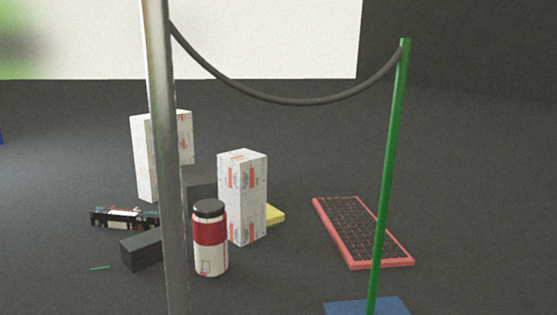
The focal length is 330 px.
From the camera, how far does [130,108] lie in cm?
230.5

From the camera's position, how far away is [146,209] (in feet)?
2.51

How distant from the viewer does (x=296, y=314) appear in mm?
517

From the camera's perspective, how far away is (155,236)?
0.64 meters

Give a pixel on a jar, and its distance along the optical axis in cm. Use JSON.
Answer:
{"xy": [210, 236], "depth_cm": 56.7}

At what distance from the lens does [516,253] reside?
2.280 ft

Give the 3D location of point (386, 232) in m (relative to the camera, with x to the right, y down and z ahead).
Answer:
(0.240, 0.168, 0.731)

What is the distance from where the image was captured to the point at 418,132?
5.846 feet

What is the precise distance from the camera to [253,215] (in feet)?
2.29

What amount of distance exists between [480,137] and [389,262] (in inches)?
55.49

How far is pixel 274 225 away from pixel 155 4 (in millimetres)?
563

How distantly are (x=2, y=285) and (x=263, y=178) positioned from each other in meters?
0.49

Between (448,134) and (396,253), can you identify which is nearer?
(396,253)

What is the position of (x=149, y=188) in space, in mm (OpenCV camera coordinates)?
(-342, 82, 871)

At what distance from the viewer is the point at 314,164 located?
1224mm

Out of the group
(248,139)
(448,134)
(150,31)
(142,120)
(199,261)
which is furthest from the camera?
(448,134)

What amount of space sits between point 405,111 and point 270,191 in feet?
6.06

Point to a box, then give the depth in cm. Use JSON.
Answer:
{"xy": [243, 193], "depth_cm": 66.2}

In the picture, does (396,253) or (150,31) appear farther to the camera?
(396,253)

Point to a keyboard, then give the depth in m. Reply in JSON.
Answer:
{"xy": [358, 233], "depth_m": 0.728}
